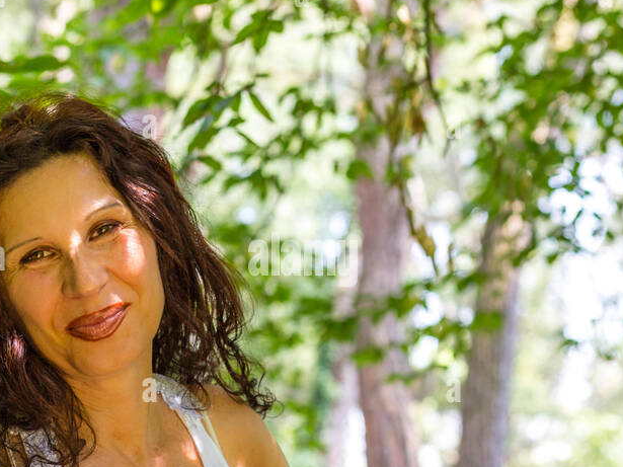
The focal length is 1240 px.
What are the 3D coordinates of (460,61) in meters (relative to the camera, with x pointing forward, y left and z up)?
(19.90, -2.36, 2.72)

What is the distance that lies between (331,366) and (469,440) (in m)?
10.6

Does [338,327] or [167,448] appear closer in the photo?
[167,448]

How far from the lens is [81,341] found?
2035 millimetres

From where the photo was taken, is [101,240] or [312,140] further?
[312,140]

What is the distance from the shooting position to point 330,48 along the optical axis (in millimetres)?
5591

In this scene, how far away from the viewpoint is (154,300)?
214 centimetres

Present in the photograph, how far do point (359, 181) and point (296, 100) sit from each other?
738 cm

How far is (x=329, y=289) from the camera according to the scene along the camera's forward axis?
68.7ft

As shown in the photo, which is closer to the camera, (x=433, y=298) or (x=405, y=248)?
(x=433, y=298)

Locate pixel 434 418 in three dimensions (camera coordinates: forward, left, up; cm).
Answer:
(2843, -283, -427)

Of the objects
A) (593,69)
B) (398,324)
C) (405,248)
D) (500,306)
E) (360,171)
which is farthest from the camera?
(405,248)

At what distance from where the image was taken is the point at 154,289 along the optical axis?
214 centimetres

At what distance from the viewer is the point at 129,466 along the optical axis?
2.14 meters

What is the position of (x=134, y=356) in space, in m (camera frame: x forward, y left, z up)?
(2.10, 0.30, -0.21)

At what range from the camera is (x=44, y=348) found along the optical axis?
2063mm

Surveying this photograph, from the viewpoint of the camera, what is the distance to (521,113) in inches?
212

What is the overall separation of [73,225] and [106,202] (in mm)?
79

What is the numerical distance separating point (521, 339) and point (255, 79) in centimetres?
2734

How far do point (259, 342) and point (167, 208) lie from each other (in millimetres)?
4668

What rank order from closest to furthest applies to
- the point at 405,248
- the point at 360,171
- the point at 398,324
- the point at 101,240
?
the point at 101,240 < the point at 360,171 < the point at 398,324 < the point at 405,248

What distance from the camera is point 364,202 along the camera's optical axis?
12897 mm

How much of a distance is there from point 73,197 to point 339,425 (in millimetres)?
21281
